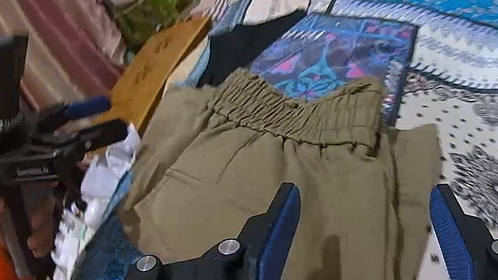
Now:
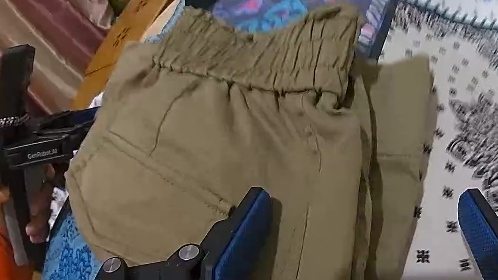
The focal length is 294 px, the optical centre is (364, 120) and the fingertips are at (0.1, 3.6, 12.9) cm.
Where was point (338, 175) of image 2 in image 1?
[369, 203]
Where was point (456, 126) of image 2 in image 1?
[455, 171]
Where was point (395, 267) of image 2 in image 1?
[414, 266]
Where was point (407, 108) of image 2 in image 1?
[419, 162]
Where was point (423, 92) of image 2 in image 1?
[432, 150]
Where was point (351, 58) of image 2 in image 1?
[377, 121]
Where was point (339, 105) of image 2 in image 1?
[369, 154]
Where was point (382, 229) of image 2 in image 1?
[404, 243]
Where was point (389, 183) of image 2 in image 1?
[407, 213]
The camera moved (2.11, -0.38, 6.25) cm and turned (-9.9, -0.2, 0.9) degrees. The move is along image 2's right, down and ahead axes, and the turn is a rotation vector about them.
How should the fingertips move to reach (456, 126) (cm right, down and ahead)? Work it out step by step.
Same point in image 1: (455, 171)
Lens distortion: small
Without the rotation = (455, 171) rotated by (9.9, 0.2, -0.9) degrees = (455, 118)
Disparity in y = 118 - 126 = -8 px, too small to triangulate
Estimated depth ~ 18.3 cm
Right of the camera ~ 6.0 cm
Down from the camera ~ 0.4 cm
From the fingertips = (right, down, depth) - fingertips = (6.0, 0.4, 18.3) - (0.1, 3.6, 12.9) = (5.9, -3.2, 5.4) cm
Is that point where the fingertips would close? no
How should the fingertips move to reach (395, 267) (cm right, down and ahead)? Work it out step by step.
Same point in image 1: (414, 266)
Lens distortion: noticeable, but triangulation still works here
Without the rotation = (414, 266) rotated by (9.9, 0.2, -0.9) degrees = (413, 206)
Disparity in y = 206 - 267 = -61 px
Pixels from centre = 206 - 120 = 86 px
Depth = (focal length * move down - pixels from centre * move ahead) / disparity = (294 * (-0.38) - 86 * 6.25) / (-61) = (-111.72 - 537.5) / (-61) = -649.22 / (-61) = 10.6 cm
Right of the camera ~ 1.3 cm
Down from the camera ~ 5.8 cm
From the fingertips = (right, down, depth) - fingertips = (1.3, 5.8, 10.6) - (0.1, 3.6, 12.9) = (1.2, 2.2, -2.3) cm
Is that point where the fingertips would close? maybe
